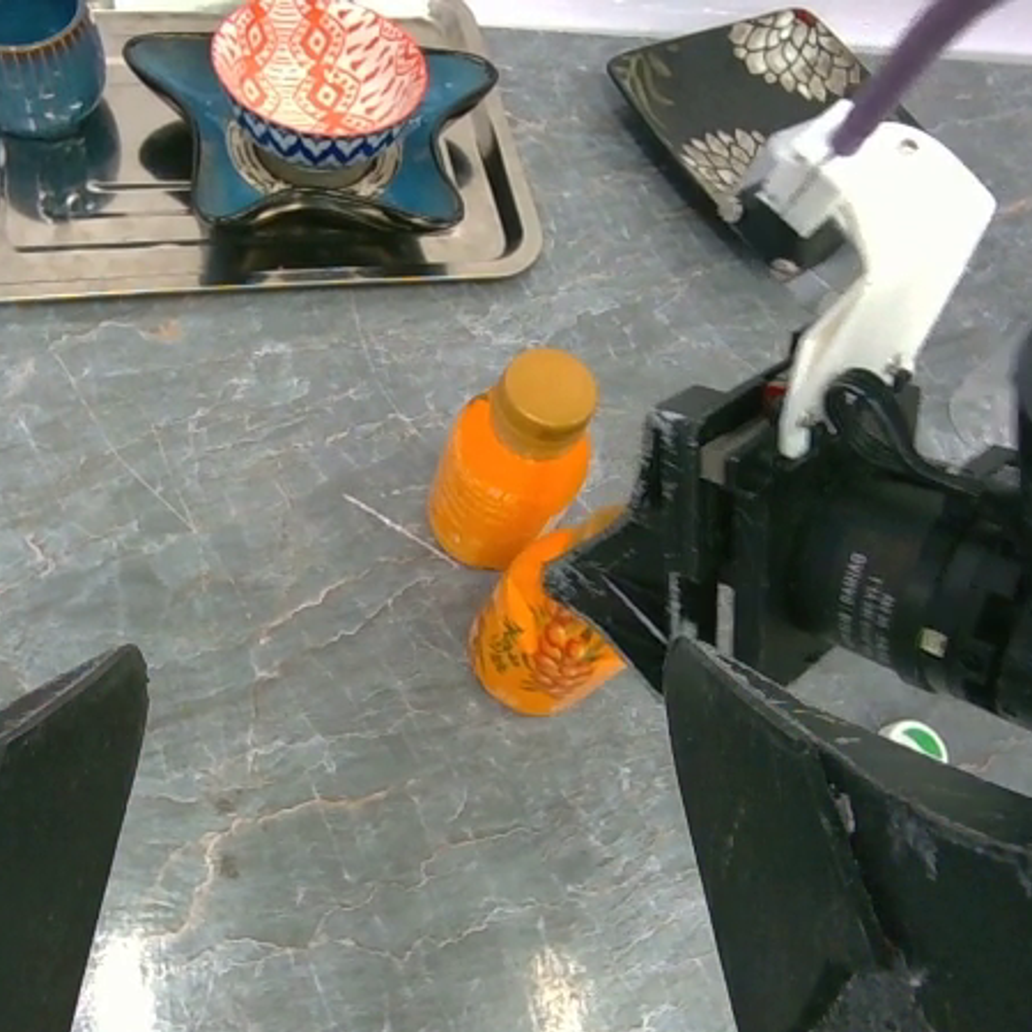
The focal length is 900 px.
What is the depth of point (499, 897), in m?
0.39
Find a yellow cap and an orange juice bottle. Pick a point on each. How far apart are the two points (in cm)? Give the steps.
Yellow cap: pixel (543, 401), depth ≈ 35.5 cm
Orange juice bottle: pixel (518, 458), depth ≈ 37.2 cm
Gap across the image ≈ 2.2 cm
Depth gap = 37.2 - 35.5 = 1.7 cm
Straight-line distance = √(gap across the image² + depth gap²) = √(2.2² + 1.7²) = 2.8 cm
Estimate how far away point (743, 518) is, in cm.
23.6
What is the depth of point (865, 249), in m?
0.20
